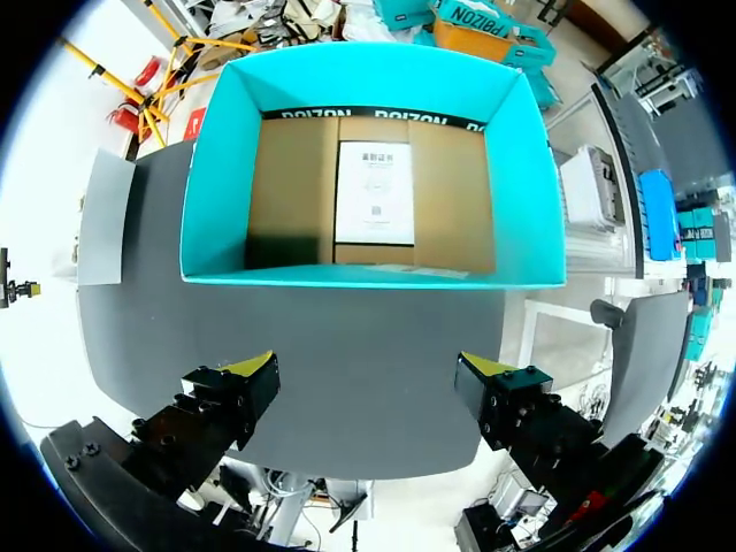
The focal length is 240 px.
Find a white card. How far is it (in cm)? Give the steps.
Location: (375, 193)
Edge pixels: (336, 193), (413, 193)
Span in the image = 413 - 336 = 77 px
Physical span ≈ 11.5 cm
Depth = focal length · physical span / span in the image = 240 · 11.5 / 77 = 35.8 cm
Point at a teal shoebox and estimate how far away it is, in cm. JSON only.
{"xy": [217, 174], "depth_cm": 24.0}
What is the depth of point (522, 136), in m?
0.237
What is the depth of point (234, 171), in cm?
27.9
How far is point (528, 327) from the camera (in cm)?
57.0
